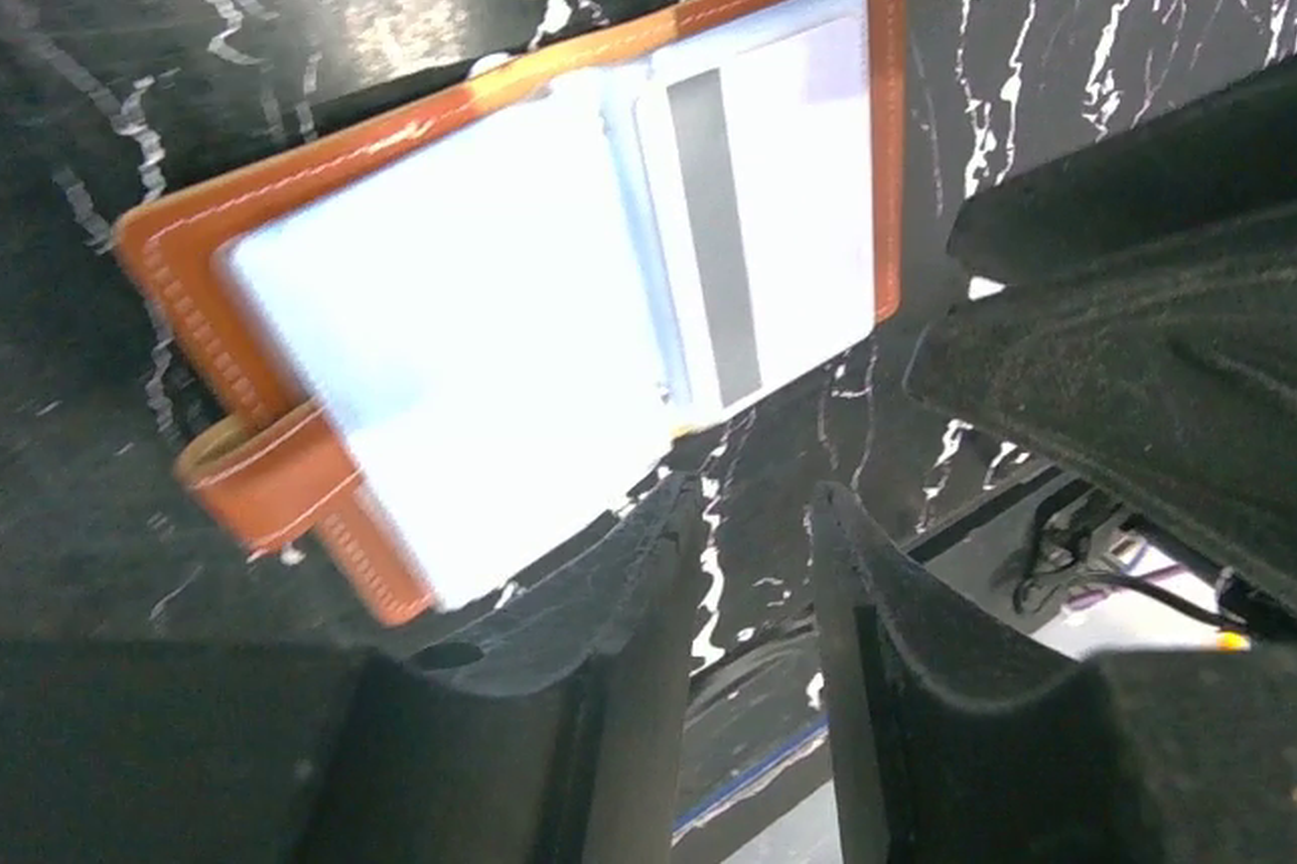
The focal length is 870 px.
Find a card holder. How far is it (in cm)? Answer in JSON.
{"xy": [299, 466], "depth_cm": 15.1}
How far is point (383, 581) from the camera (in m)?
0.182
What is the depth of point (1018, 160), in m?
0.262
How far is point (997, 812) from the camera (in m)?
0.048
